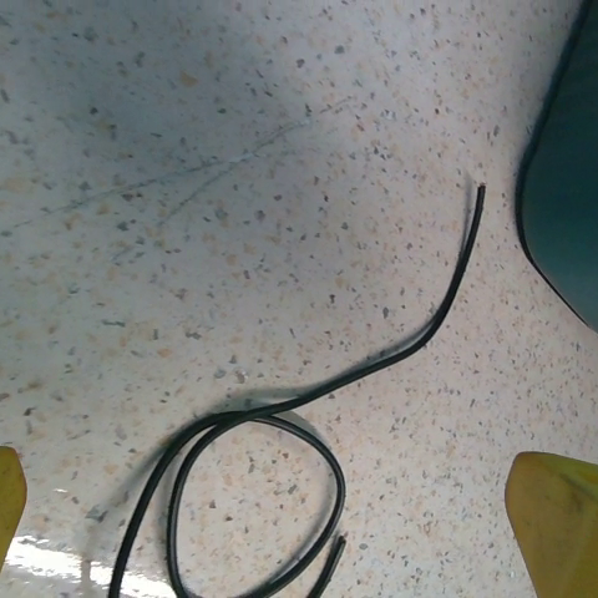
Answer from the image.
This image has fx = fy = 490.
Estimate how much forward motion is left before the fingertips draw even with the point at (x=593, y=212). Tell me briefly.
123 mm along the approach axis.

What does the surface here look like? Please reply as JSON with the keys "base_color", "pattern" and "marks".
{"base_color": "off-white", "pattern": "speckled", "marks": "scuffs or scratches"}

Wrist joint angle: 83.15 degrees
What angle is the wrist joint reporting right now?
83.15 degrees

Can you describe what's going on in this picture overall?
A thin black cord lies loosely looped on a pale speckled surface that has a few scuff marks. Part of a dark teal object with a rounded corner and dark edge shows at the upper right. Yellow gripper fingers poke in at the lower left and lower right.

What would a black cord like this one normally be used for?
Carrying electrical power or signals

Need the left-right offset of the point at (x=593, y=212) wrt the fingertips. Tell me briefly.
132 mm right to line up with the point at (x=593, y=212).

